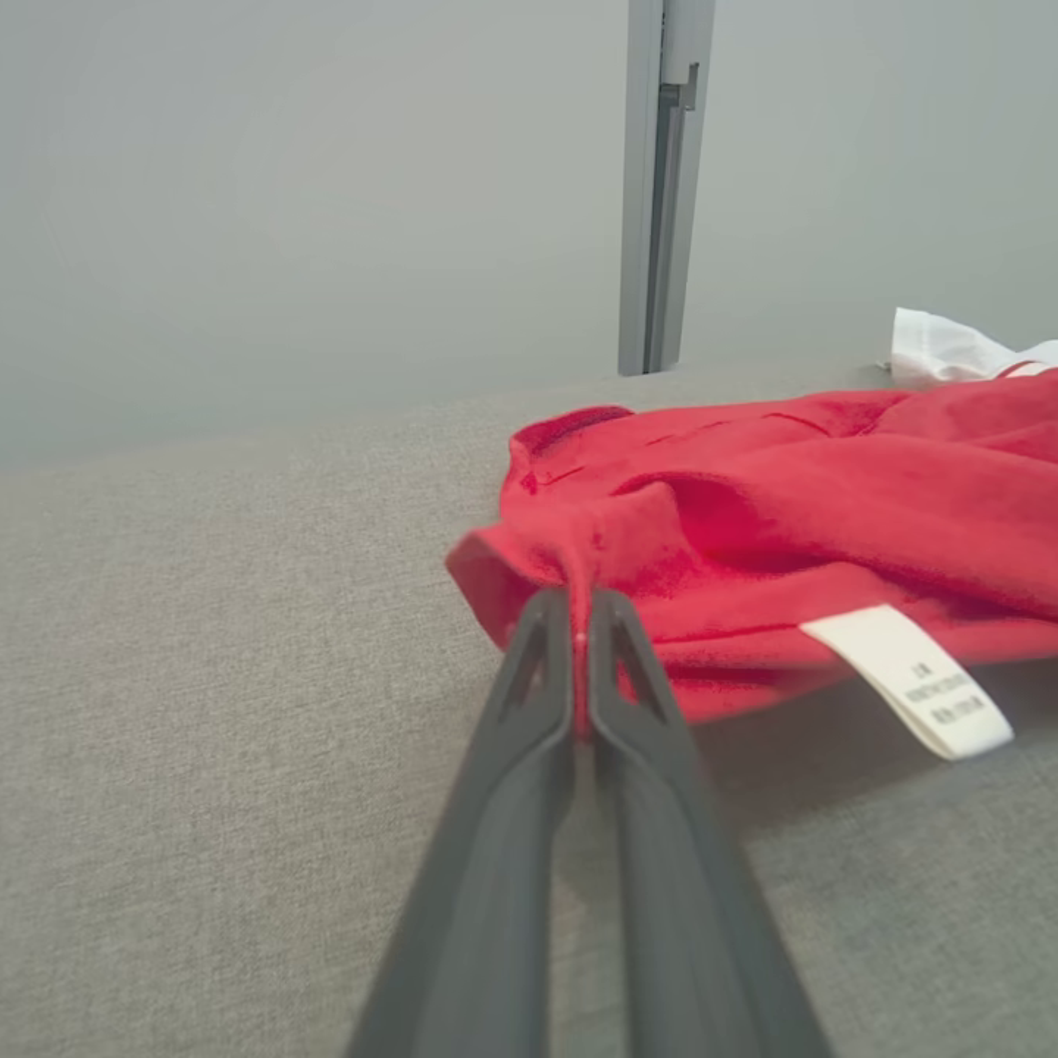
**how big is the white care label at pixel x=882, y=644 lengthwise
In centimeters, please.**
roughly 3.1 cm

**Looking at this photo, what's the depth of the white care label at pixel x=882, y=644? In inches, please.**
roughly 4.8 in

